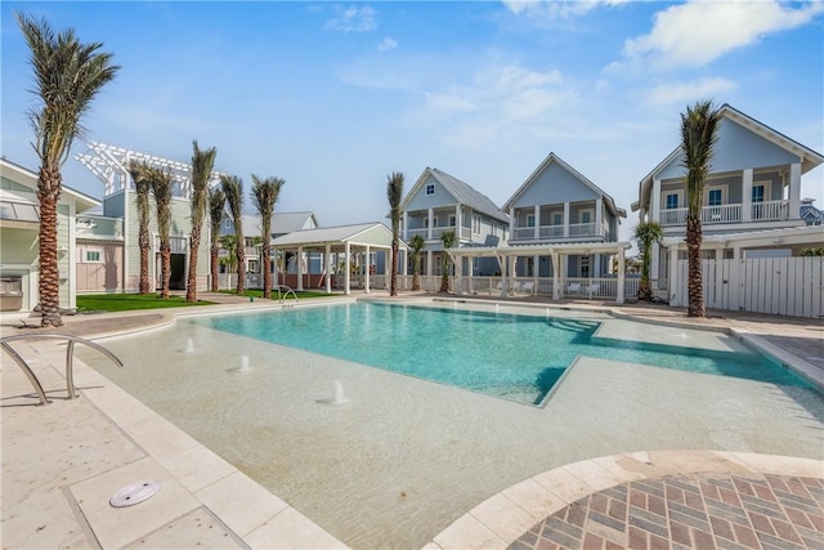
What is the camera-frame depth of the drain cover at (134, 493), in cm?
263.5
